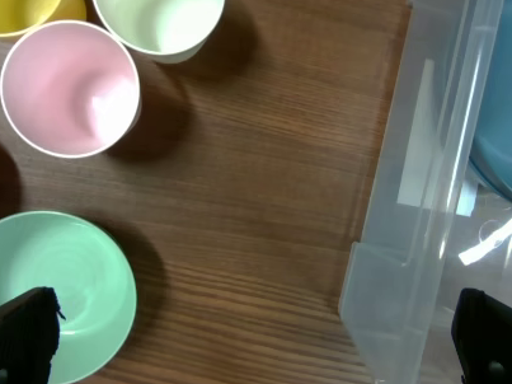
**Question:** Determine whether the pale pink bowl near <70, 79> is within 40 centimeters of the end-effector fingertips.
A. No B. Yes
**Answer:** B

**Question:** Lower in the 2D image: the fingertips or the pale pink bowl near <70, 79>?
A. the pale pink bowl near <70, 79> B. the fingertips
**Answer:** B

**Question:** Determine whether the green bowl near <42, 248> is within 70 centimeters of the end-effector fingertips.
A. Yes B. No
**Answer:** A

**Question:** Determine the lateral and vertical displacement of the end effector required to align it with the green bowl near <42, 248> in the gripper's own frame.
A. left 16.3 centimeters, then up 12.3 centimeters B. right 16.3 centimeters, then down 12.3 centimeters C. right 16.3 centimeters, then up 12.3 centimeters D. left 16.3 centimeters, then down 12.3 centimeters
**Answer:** D

